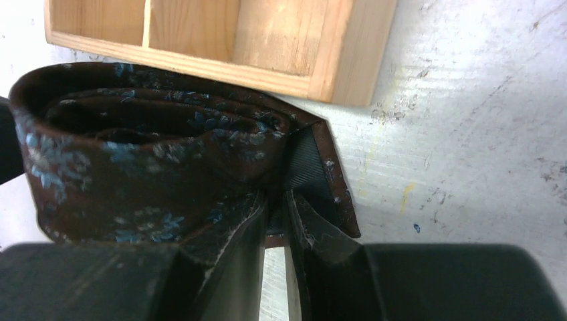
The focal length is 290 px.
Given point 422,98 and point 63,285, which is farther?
point 422,98

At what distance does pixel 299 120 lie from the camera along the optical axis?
13.4 cm

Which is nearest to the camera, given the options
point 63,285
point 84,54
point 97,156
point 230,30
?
point 63,285

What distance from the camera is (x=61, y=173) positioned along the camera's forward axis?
0.103m

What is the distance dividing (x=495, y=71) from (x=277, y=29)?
95 mm

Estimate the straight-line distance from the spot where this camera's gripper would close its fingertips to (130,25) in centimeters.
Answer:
13.8

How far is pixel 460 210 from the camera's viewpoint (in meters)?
0.116

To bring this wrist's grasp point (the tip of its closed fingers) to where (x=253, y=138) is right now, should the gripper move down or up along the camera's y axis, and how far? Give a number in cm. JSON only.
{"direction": "up", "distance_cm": 2.7}

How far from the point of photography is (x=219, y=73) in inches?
3.87

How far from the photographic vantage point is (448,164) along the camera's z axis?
116 millimetres

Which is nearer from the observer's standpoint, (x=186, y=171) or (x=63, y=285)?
(x=63, y=285)

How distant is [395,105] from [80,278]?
0.121 meters

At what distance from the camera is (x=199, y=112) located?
0.124 m

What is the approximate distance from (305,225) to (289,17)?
3.96 inches

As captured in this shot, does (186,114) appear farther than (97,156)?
Yes

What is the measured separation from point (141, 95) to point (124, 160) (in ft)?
0.109

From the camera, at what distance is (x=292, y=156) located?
5.38 inches

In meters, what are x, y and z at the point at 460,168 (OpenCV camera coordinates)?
(0.071, 0.003, 0.114)

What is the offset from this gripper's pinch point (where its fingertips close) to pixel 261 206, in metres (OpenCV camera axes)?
(-0.005, 0.001, -0.029)

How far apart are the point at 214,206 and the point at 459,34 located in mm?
117

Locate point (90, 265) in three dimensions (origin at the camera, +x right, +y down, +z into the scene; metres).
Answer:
(-0.021, 0.012, 0.032)

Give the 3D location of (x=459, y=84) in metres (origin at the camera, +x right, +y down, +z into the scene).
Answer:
(0.068, -0.029, 0.111)

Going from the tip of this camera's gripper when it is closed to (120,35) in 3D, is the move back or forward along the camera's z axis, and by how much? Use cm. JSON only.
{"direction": "forward", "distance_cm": 2.4}

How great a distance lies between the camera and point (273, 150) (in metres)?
0.124

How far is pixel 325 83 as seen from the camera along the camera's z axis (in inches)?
3.19

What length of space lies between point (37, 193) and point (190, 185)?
0.060 metres

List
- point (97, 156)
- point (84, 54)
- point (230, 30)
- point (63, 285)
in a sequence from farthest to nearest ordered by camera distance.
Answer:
point (84, 54), point (230, 30), point (97, 156), point (63, 285)
